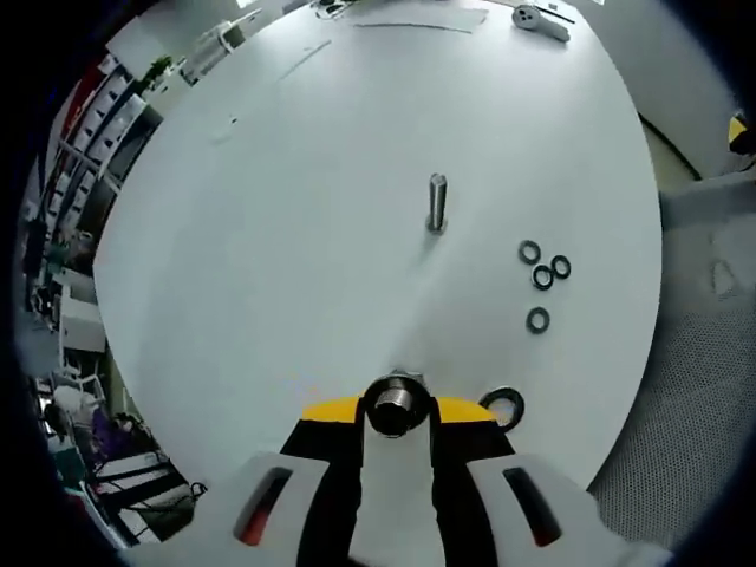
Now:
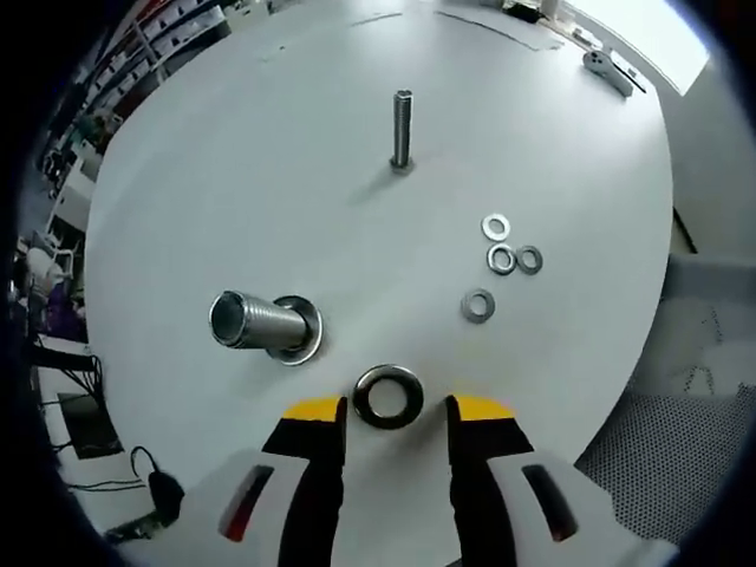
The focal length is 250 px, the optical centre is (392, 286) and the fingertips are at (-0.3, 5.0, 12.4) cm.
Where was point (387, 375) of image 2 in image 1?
[497, 395]
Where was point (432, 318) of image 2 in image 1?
[506, 341]
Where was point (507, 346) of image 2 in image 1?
[569, 346]
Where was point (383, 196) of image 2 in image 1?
[433, 257]
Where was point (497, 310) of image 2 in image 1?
[551, 318]
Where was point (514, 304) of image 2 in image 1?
[562, 310]
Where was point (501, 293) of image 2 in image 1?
[549, 304]
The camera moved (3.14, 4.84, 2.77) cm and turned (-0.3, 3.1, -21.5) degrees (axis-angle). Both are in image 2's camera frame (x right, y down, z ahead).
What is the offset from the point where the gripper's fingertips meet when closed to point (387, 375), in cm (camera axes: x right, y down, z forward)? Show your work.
In image 1: (497, 395)
Lens distortion: too large to triangulate
Depth by eye ≈ 12.6 cm
Right of the camera ≈ -0.3 cm
Down from the camera ≈ 4.7 cm
From the fingertips = (right, down, depth) − fingertips = (-0.3, 4.7, 12.6) − (-0.3, 5.0, 12.4) = (0.0, -0.3, 0.2) cm
Would the fingertips close on that exact spot? yes
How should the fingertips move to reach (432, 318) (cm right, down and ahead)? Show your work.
In image 1: (506, 341)
Lens distortion: too large to triangulate
Depth by eye ≈ 13.4 cm
Right of the camera = (x − centre x) × depth ÷ focal length = (432 − 392) × 13.4 ÷ 250 = 2.1 cm
Down from the camera = (y − centre y) × depth ÷ focal length = (318 − 286) × 13.4 ÷ 250 = 1.7 cm
From the fingertips = (right, down, depth) − fingertips = (2.1, 1.7, 13.4) − (-0.3, 5.0, 12.4) = (2.4, -3.3, 1.0) cm
Would the fingertips close on that exact spot? no
